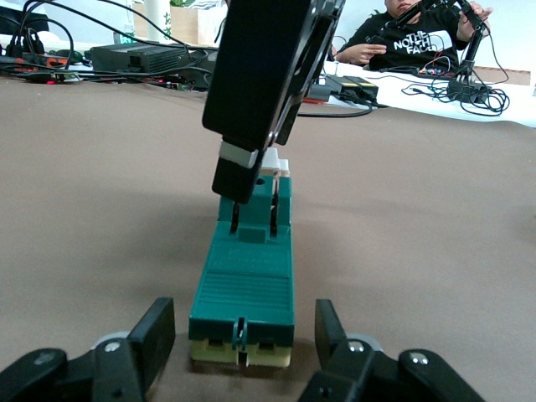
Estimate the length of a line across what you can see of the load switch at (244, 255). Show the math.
Actual size ≈ 4.2 cm
Edges: (207, 253), (292, 259)
Size in pixels = √((292 − 207)² + (259 − 253)²) = 85 px
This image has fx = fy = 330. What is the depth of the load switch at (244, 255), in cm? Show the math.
Depth = focal length × actual size / size in pixels = 330 × 4.2 / 85 = 16.3 cm
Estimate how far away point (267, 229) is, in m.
0.179
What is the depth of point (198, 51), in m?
0.685
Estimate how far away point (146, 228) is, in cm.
22.5
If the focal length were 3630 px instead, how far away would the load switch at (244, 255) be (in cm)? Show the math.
Depth = focal length × actual size / size in pixels = 3630 × 4.2 / 85 = 179.4 cm
